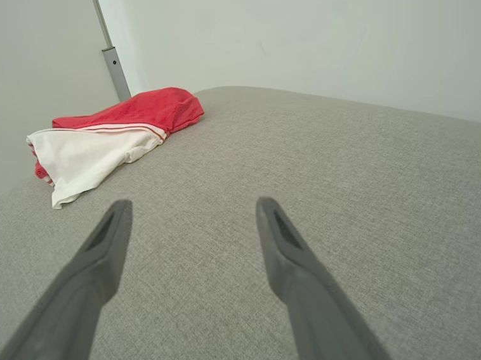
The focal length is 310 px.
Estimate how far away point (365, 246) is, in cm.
19.0
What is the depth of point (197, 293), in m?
0.20
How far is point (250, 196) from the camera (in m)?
0.26
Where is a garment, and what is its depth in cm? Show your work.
Location: (101, 140)
Edge pixels: (37, 176), (180, 88)
Size in the image = √((180 - 37)² + (176 - 88)²) = 168 px
Physical size ≈ 20.6 cm
Distance = focal length · physical size / size in the image = 310 · 20.6 / 168 = 38.0 cm
